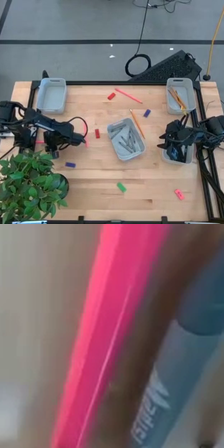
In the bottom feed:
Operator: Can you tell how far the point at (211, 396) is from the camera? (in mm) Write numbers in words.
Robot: Eighty-nine millimetres.
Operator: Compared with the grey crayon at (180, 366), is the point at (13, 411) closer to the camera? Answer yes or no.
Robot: No.
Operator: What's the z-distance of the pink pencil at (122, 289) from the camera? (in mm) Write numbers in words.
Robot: Seventy millimetres.
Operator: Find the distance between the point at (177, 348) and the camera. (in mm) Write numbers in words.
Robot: Seventy-six millimetres.
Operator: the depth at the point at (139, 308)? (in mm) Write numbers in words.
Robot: Seventy-five millimetres.
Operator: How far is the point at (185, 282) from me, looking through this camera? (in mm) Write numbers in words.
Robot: Seventy-one millimetres.
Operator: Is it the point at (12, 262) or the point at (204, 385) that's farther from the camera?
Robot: The point at (204, 385).
